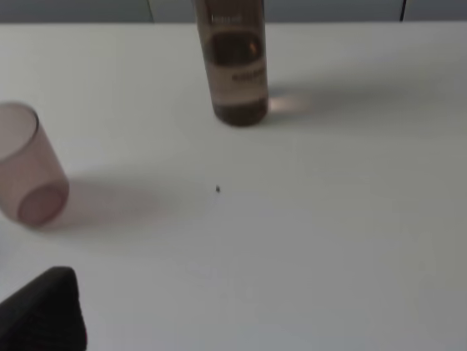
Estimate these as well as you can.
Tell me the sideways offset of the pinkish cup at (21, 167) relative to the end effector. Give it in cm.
18.3 cm to the left.
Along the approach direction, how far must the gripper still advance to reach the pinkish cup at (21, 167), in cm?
Around 27.6 cm.
